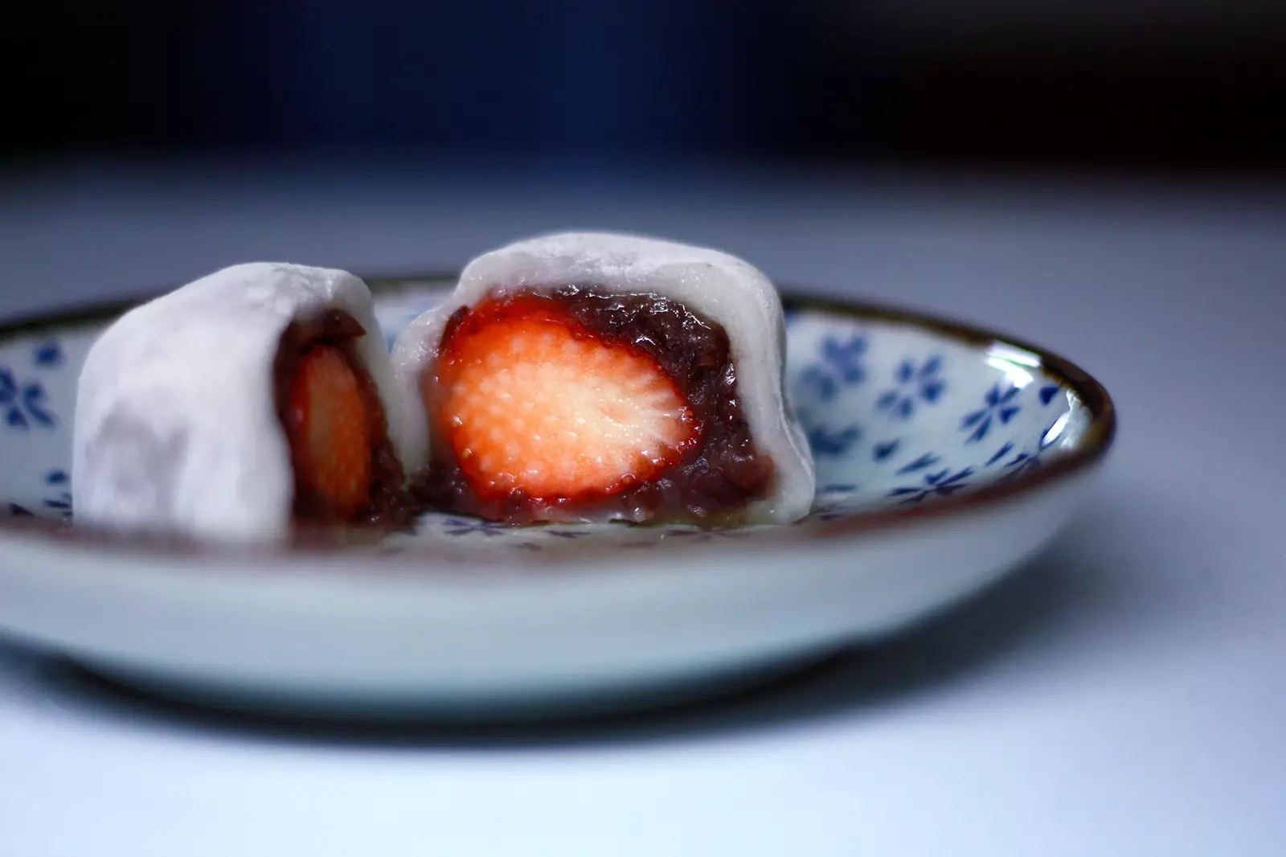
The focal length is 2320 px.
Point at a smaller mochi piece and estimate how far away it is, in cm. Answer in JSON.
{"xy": [606, 387], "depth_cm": 26.6}
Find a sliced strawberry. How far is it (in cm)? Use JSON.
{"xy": [553, 404], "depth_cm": 26.7}
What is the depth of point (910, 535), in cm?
20.7
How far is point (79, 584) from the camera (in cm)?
20.3
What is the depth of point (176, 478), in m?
0.232
